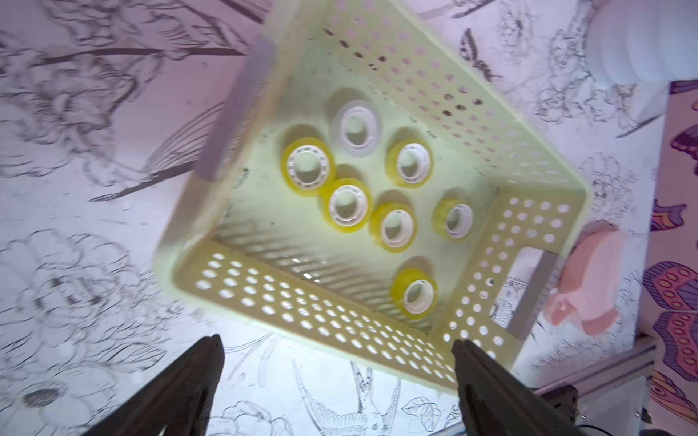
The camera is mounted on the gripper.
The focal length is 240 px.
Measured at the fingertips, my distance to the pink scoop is 43.5 centimeters.
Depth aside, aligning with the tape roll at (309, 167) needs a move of 2.9 centimeters left and 2.2 centimeters up.
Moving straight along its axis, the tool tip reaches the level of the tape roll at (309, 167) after 15.9 centimeters.
